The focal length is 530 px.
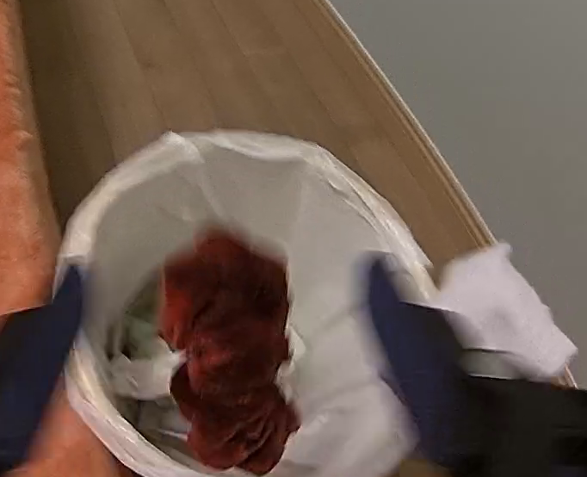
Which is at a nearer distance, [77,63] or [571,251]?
[571,251]

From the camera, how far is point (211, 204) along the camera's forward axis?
0.41 m

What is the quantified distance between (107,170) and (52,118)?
15.9 centimetres

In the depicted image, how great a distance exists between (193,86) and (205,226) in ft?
2.38

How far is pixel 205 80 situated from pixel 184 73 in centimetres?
4.8

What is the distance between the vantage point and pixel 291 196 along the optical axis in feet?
1.38

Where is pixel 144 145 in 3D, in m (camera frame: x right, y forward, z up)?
(-0.283, 0.965, 0.172)

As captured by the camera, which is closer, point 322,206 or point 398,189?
point 322,206

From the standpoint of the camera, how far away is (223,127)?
104.9 centimetres

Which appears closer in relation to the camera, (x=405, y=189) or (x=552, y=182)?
(x=552, y=182)

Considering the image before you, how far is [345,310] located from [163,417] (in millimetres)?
176

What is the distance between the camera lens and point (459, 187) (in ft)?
3.54

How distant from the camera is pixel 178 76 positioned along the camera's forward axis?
1.07 metres

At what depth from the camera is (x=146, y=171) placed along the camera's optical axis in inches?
13.39

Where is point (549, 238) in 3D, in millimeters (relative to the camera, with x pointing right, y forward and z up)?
(482, 920, -22)

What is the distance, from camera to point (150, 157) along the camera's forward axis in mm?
342

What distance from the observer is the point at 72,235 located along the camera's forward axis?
0.30 metres
